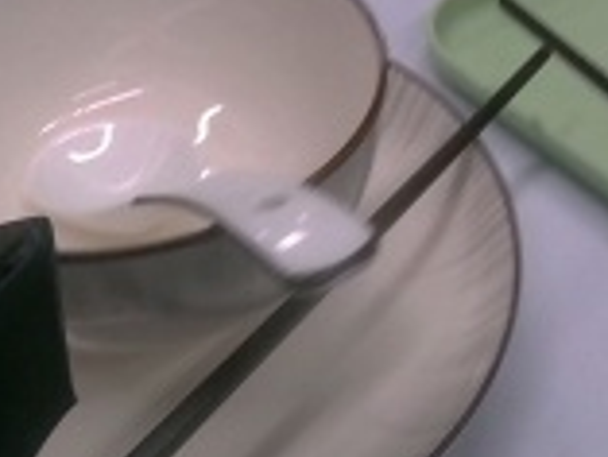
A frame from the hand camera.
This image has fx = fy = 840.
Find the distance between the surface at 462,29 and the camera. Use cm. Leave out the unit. 31.4
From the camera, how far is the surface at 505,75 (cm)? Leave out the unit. 29.6
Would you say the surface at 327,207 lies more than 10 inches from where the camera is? no
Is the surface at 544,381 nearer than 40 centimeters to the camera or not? yes
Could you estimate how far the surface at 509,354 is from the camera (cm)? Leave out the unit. 22.2
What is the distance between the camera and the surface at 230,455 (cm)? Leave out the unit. 19.8
